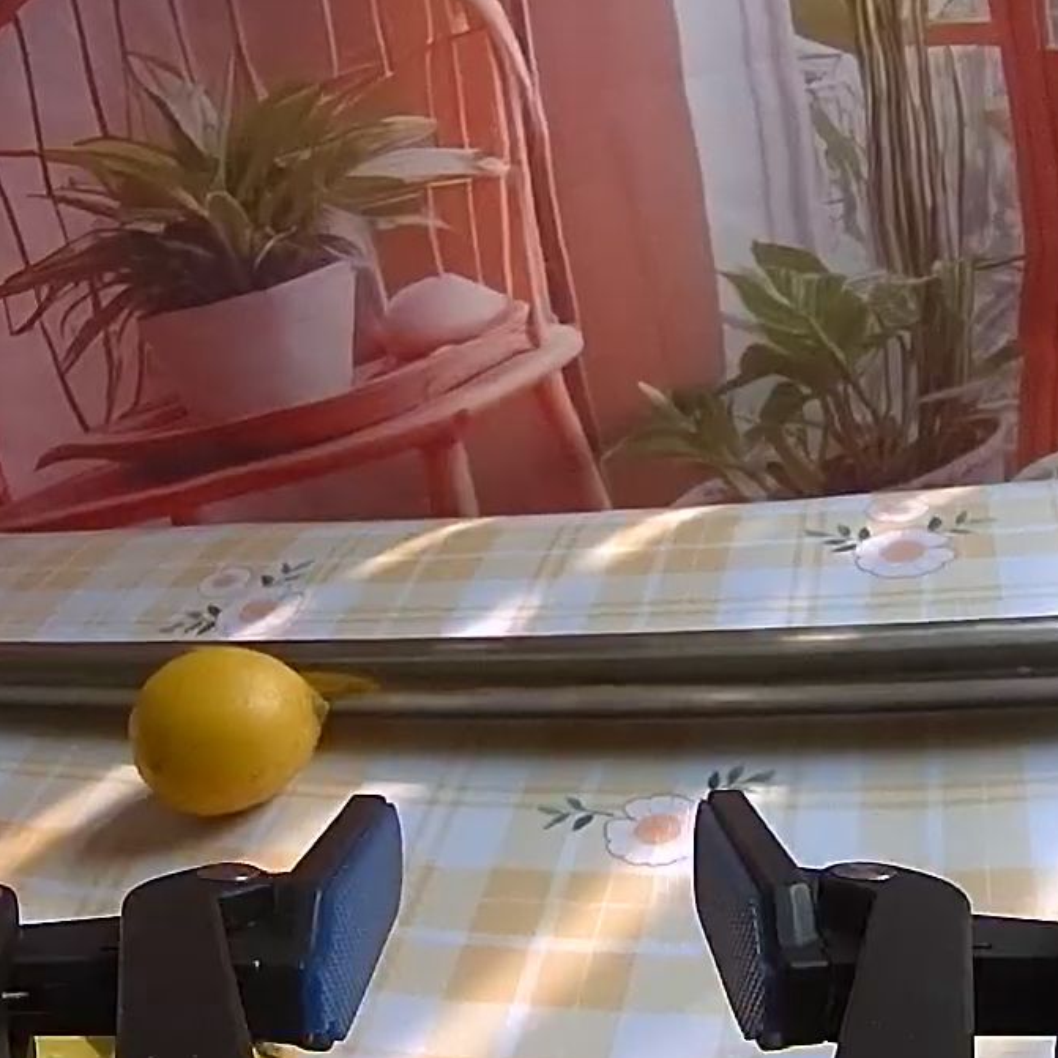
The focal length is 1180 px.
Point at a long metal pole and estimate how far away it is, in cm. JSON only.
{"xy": [885, 667], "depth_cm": 34.5}
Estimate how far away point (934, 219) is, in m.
0.870
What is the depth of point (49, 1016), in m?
0.084
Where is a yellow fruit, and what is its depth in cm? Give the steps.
Pixel: (219, 724)
Endpoints: (161, 668), (281, 789)
Span in the image = √((281 − 161)² + (789 − 668)²) = 170 px
Physical span ≈ 5.5 cm
Depth = focal length × physical span / span in the image = 1180 × 5.5 / 170 = 38.2 cm
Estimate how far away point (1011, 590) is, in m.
0.402
